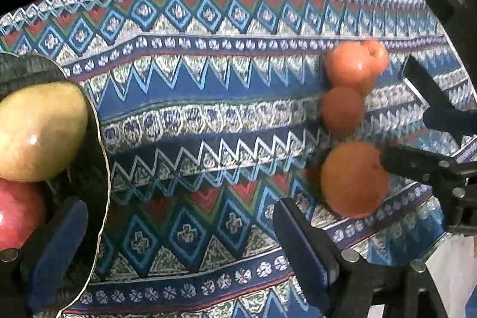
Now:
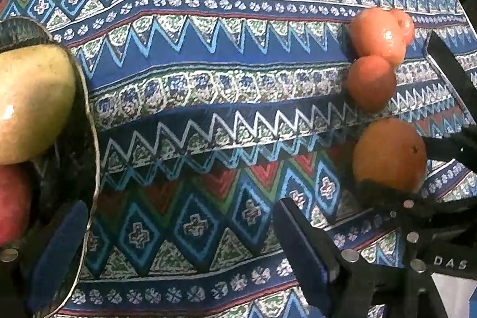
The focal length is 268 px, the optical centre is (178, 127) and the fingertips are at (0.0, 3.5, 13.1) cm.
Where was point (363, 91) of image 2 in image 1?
[334, 119]
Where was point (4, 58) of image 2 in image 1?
[29, 93]
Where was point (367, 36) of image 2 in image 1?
[340, 68]
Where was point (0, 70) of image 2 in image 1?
[26, 103]
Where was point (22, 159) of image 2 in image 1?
[44, 178]
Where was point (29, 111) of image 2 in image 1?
[51, 139]
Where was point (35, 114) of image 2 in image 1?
[56, 142]
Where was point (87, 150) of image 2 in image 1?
[95, 172]
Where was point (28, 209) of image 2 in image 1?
[43, 220]
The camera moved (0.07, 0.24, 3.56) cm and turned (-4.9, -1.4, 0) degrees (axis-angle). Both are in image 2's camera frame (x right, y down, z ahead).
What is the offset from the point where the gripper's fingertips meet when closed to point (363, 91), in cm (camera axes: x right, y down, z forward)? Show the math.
In image 1: (334, 119)
Lens distortion: too large to triangulate
Estimated depth ~ 17.5 cm
Right of the camera ~ 14.7 cm
Down from the camera ~ -2.8 cm
Offset = (right, down, depth) - fingertips = (14.7, -2.8, 17.5) - (0.0, 3.5, 13.1) = (14.7, -6.3, 4.4) cm
Between the fingers? no
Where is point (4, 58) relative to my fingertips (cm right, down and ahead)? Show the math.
In image 1: (29, 93)
Lens distortion: too large to triangulate
Estimated depth ~ 12.1 cm
Right of the camera ~ -9.6 cm
Down from the camera ~ -3.8 cm
Offset = (right, down, depth) - fingertips = (-9.6, -3.8, 12.1) - (0.0, 3.5, 13.1) = (-9.6, -7.3, -1.0) cm
Between the fingers? no
